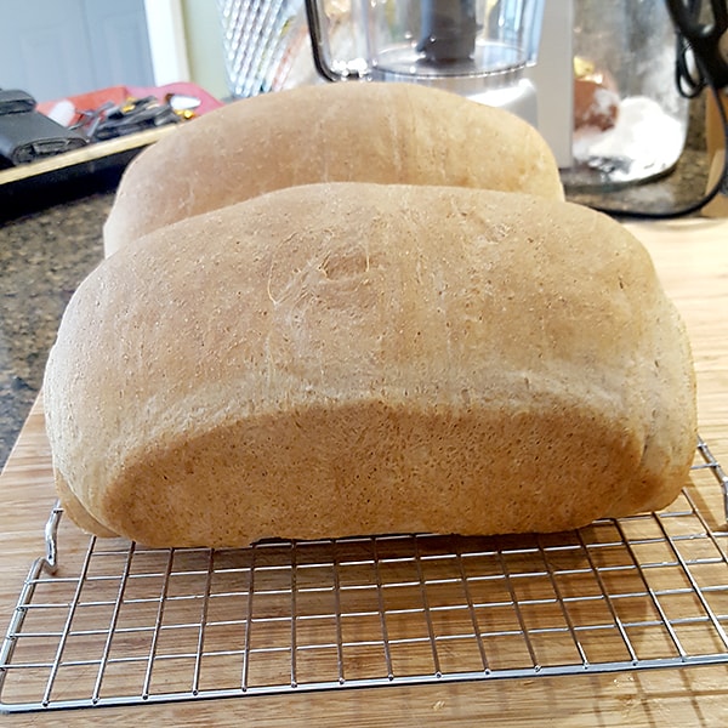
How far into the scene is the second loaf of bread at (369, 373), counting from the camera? 42.5cm
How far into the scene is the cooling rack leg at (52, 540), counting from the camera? 47.5cm
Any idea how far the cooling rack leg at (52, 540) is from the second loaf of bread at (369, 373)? 14.1cm
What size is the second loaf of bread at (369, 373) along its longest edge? 21.9cm
